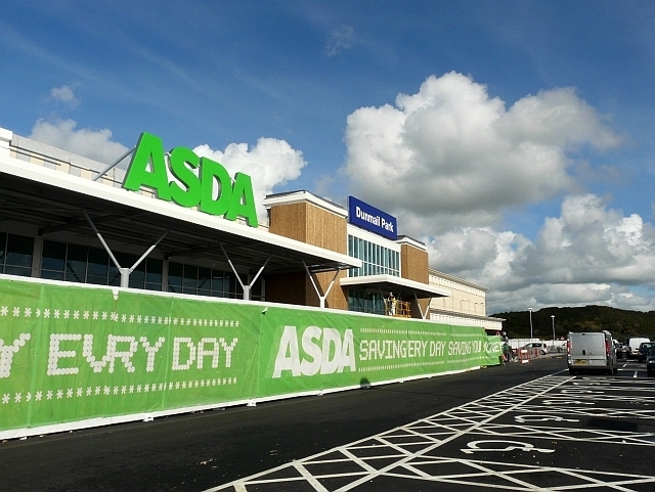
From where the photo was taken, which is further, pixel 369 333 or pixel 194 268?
pixel 194 268

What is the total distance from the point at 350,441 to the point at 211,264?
19.8 m

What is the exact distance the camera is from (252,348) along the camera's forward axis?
15719mm

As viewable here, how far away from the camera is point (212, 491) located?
20.9ft

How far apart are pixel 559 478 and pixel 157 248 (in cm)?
2096

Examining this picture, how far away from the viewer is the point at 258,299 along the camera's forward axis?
107ft

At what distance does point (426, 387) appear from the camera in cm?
2195

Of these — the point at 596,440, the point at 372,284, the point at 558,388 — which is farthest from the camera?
the point at 372,284

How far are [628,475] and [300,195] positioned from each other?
27526 mm

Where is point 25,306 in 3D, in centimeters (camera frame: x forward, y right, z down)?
(1019, -560, 112)

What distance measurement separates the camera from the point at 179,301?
532 inches

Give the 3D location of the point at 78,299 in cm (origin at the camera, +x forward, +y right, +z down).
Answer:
(1111, -503, 107)

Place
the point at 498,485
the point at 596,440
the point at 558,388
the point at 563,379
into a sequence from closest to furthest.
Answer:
the point at 498,485
the point at 596,440
the point at 558,388
the point at 563,379

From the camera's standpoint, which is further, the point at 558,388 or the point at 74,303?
the point at 558,388

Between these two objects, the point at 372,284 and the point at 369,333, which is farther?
the point at 372,284

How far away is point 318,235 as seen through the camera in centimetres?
3406

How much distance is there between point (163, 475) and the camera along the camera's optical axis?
7.23m

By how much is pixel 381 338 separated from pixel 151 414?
12494mm

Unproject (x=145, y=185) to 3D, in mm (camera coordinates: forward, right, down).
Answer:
(20156, -6651, -2211)

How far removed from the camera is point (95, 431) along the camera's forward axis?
1095 cm

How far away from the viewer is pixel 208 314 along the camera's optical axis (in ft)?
47.1

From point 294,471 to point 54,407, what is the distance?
5.64 meters

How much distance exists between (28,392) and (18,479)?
3388mm
